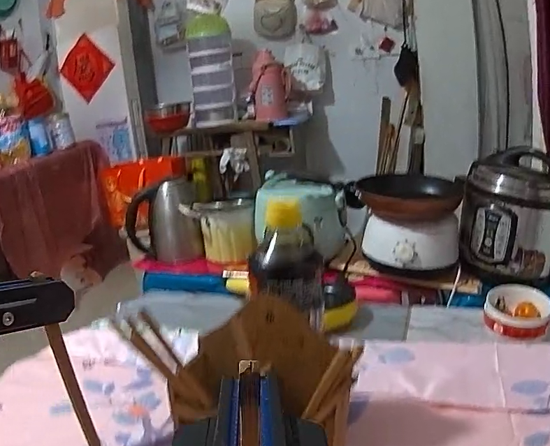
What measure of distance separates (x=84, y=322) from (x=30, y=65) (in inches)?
80.78

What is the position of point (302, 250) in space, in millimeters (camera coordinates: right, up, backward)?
(26, -25, -402)

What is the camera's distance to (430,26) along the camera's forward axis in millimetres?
1964

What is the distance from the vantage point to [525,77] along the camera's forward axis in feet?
6.143

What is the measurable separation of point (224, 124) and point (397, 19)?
112.1 centimetres

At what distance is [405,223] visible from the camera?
0.878 m

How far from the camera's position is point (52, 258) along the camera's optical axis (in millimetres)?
1826

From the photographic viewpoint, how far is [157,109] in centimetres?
215.7

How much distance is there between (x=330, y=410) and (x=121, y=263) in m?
2.336

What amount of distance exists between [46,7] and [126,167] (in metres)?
1.687

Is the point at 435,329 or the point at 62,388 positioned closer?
the point at 62,388

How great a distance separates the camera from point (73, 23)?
89.13 inches

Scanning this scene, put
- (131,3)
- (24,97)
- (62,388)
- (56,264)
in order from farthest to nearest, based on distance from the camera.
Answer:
(24,97) > (131,3) > (56,264) > (62,388)

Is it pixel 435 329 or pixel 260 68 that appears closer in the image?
pixel 435 329

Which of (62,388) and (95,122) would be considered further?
(95,122)

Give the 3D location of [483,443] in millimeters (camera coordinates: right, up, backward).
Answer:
(236, -235, -390)

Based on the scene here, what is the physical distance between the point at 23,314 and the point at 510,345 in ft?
2.043

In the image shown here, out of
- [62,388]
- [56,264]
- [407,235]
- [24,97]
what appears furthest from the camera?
[24,97]

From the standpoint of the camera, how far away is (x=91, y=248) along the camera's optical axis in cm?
215.8

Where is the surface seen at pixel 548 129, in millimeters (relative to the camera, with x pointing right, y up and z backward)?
(667, 250, -887)

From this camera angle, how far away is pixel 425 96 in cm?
209.4

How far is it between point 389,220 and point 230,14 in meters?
1.989

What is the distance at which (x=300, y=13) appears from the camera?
226.9cm
